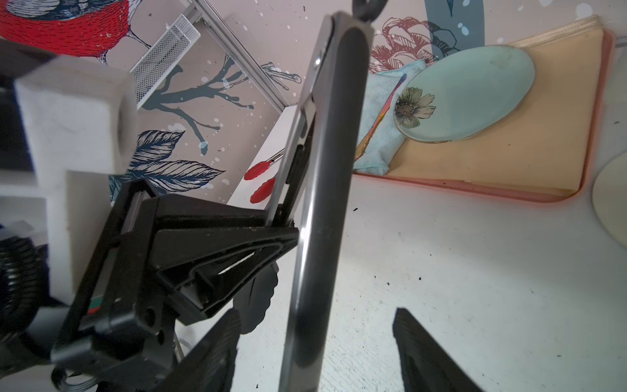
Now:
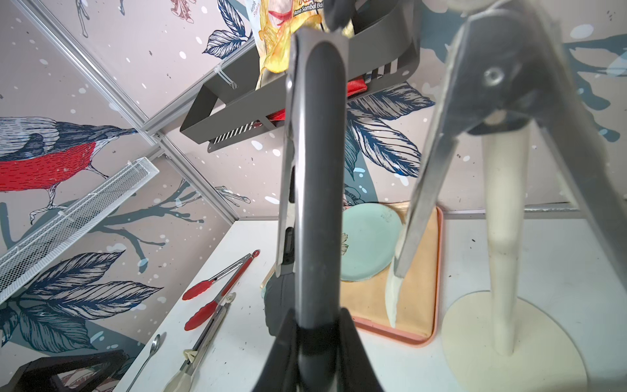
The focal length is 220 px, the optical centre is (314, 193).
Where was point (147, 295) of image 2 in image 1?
[213, 176]
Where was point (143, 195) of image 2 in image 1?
[190, 71]
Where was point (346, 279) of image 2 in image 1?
[435, 140]
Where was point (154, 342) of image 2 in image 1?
hidden
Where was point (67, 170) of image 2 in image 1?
[109, 36]
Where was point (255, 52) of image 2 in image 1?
out of view
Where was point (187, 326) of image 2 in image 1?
[252, 199]
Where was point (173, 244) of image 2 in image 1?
[228, 129]
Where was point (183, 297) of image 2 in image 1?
[245, 177]
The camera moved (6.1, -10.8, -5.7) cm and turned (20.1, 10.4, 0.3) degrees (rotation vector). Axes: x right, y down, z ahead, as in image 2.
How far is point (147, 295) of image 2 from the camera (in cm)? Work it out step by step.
Same point in image 1: (213, 176)
Lens distortion: small, but non-square pixels can throw off triangulation
Estimated depth ~ 69.8 cm
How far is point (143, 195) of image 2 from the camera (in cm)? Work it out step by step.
Same point in image 1: (190, 71)
Lens distortion: small, but non-square pixels can throw off triangulation
Estimated depth ~ 70.5 cm
